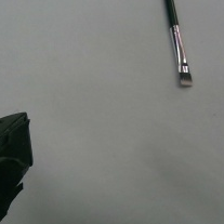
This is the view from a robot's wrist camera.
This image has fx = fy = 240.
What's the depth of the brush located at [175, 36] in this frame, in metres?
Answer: Approximately 0.181 metres.
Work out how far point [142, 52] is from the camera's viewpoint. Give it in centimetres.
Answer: Its depth is about 18.0 centimetres.
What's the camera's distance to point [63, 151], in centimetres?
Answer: Approximately 16.3 centimetres.
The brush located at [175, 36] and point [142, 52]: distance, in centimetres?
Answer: roughly 3.0 centimetres
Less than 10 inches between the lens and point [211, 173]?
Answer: yes
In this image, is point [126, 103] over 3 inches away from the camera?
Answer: yes
